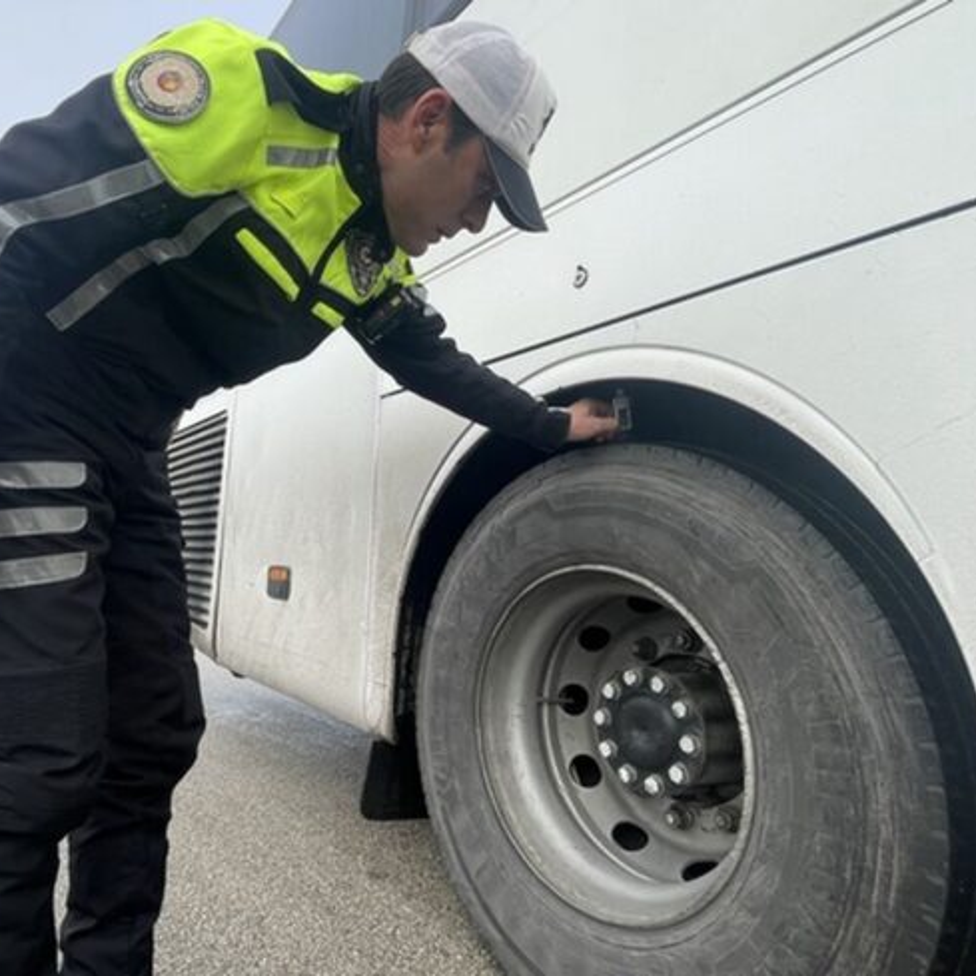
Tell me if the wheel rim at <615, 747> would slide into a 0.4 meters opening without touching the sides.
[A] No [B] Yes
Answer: [A]
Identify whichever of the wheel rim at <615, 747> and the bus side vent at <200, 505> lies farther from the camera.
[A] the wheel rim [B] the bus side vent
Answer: [B]
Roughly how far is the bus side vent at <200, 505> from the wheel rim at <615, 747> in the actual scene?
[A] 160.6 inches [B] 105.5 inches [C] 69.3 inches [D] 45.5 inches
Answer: [C]
